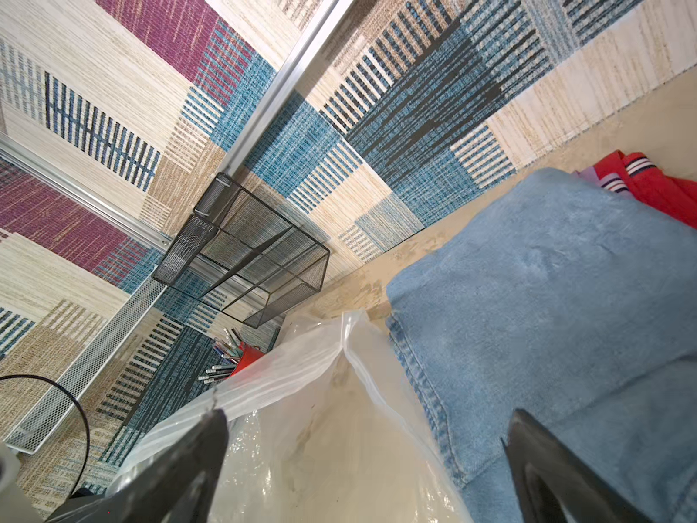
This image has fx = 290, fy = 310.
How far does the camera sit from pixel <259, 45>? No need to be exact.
The depth is 49 centimeters.
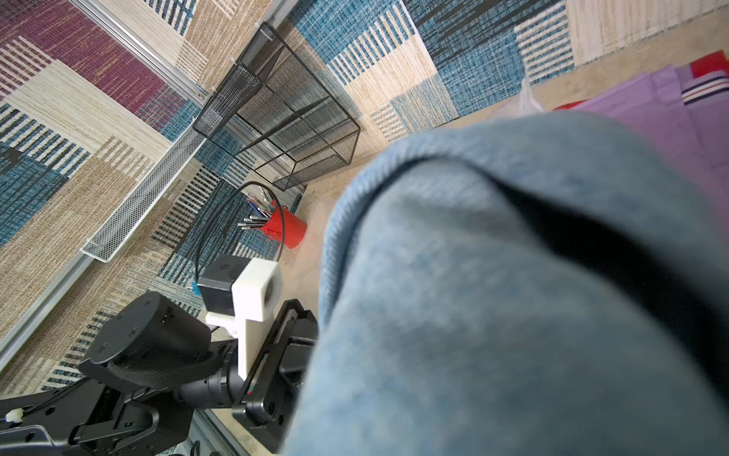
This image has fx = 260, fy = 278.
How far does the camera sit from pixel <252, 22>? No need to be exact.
The depth is 57 centimeters.
